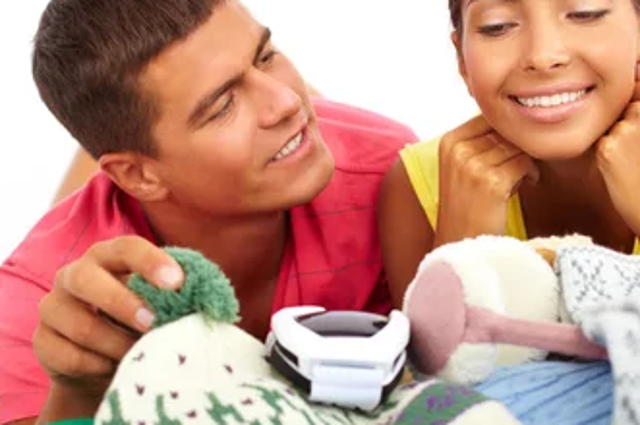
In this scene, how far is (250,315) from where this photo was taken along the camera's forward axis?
1.21 m

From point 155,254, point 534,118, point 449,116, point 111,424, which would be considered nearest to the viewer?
point 111,424

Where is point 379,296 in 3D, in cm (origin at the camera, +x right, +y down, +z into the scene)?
(6, 9, 122)

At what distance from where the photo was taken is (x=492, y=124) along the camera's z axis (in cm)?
105

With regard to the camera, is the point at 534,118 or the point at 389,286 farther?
the point at 389,286

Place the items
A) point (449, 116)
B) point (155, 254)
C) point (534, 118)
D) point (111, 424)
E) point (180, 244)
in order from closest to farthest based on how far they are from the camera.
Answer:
point (111, 424)
point (155, 254)
point (534, 118)
point (180, 244)
point (449, 116)

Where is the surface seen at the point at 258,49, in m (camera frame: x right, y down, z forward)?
(-0.06, -0.15, 1.07)

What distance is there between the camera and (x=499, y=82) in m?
0.98

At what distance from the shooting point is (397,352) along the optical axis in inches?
23.3

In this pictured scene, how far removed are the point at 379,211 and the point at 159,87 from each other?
0.31 m

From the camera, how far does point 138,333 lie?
0.69 m

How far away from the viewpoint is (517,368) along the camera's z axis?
62 cm

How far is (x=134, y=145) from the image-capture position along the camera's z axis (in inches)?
42.4

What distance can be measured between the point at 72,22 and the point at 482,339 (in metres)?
0.60

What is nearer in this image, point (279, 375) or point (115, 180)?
point (279, 375)

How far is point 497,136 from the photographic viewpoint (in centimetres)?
109

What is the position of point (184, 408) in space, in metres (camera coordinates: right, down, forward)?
(-0.06, 0.09, 0.53)

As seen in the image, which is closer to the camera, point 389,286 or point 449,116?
point 389,286

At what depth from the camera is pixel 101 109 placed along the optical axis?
1.07 m

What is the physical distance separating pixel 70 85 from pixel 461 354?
588 mm

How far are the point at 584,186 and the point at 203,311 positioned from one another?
599 millimetres

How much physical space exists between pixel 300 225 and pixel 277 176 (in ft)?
0.54

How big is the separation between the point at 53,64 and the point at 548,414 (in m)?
0.69
